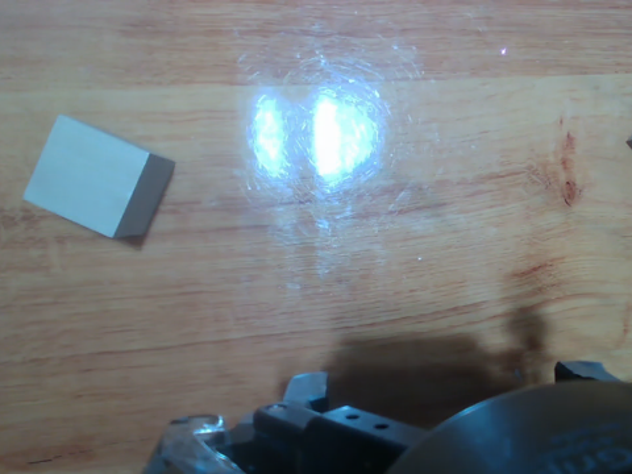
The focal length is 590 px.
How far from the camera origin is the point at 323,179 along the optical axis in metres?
0.425

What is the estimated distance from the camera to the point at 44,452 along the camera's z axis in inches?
17.11

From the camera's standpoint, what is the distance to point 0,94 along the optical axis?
43.1 centimetres

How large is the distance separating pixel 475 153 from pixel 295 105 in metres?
0.133

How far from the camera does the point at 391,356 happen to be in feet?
1.395

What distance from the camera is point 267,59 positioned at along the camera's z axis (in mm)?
424

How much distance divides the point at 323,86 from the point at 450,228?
0.136 m

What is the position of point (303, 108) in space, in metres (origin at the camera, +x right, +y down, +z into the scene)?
(-0.009, -0.091, 0.424)

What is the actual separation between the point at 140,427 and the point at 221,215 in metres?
0.163

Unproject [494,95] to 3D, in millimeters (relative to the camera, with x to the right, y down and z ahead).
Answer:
(126, -100, 420)

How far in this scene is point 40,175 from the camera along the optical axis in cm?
37.0

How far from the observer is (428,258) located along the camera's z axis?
1.390ft

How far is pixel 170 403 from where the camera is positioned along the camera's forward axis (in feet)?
1.414

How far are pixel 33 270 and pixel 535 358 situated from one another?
36.3 cm

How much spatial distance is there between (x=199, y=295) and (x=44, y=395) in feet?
0.434

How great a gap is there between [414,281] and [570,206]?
12.3 centimetres

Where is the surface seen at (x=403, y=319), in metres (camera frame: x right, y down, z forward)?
(0.063, 0.059, 0.425)

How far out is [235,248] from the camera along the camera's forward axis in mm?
428
